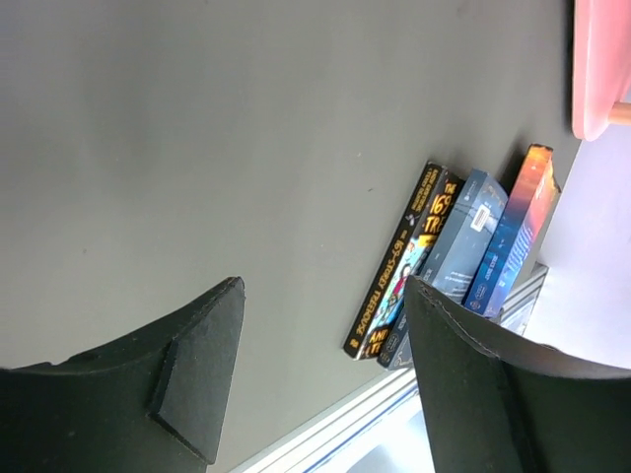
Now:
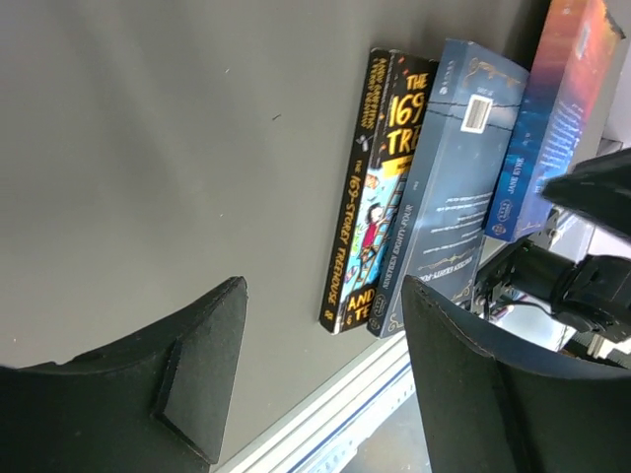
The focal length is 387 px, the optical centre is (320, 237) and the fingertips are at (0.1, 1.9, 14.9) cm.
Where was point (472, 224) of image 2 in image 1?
[459, 296]
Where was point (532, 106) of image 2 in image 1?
[507, 222]
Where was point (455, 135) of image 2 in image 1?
[467, 228]
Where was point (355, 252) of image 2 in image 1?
[387, 296]
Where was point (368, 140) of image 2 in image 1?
[415, 218]
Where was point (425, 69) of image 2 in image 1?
[456, 182]
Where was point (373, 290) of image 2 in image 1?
[388, 330]
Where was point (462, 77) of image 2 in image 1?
[480, 192]
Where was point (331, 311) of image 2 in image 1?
[357, 340]
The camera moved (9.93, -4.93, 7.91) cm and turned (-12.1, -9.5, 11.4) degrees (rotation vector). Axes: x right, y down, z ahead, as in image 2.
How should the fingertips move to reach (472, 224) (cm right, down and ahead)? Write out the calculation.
In image 1: (459, 296)
Lens distortion: small
With the camera's turn undone = (459, 296) rotated by (12.1, 9.5, -11.4) degrees = (538, 178)
Disparity in x = 538 - 472 = 66 px
Pixels from centre = 538 - 320 = 218 px
Depth = (focal length * move right - pixels from centre * move ahead) / disparity = (387 * 9.93 - 218 * 7.91) / 66 = (3842.91 - 1724.38) / 66 = 2118.53 / 66 = 32.1 cm
Right of the camera = (x - centre x) * depth / focal length = (472 - 320) * 32.1 / 387 = 12.6 cm
Down from the camera = (y - centre y) * depth / focal length = (224 - 237) * 32.1 / 387 = -1.1 cm
Offset = (right, down, depth) - fingertips = (12.6, -1.1, 32.1) - (0.1, 1.9, 14.9) = (12.5, -3.0, 17.2) cm
Would closing now pinch that exact spot? no
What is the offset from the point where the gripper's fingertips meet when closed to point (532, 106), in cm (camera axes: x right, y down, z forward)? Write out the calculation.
In image 1: (507, 222)
Lens distortion: small
With the camera's turn undone = (507, 222) rotated by (12.1, 9.5, -11.4) degrees = (588, 82)
Disparity in x = 588 - 532 = 56 px
Pixels from centre = 588 - 320 = 268 px
Depth = (focal length * move right - pixels from centre * move ahead) / disparity = (387 * 9.93 - 268 * 7.91) / 56 = (3842.91 - 2119.88) / 56 = 1723.03 / 56 = 30.8 cm
Right of the camera ~ 17.2 cm
Down from the camera ~ -10.5 cm
Offset = (right, down, depth) - fingertips = (17.2, -10.5, 30.8) - (0.1, 1.9, 14.9) = (17.1, -12.4, 15.9) cm
Would closing now pinch that exact spot? no
